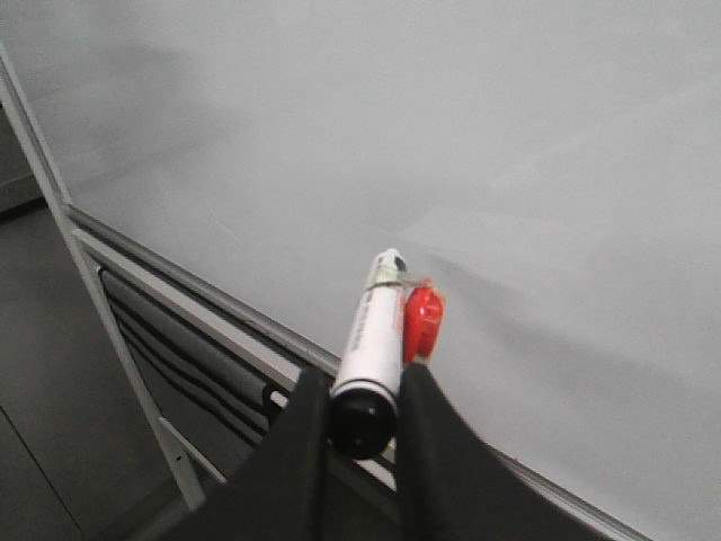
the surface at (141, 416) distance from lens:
1.12 metres
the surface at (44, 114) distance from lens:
0.64 metres
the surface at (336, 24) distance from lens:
0.26 metres
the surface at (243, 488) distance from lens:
0.07 metres
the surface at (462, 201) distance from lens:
0.25 metres
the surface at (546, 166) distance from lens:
0.22 metres
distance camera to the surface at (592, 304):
0.23 metres
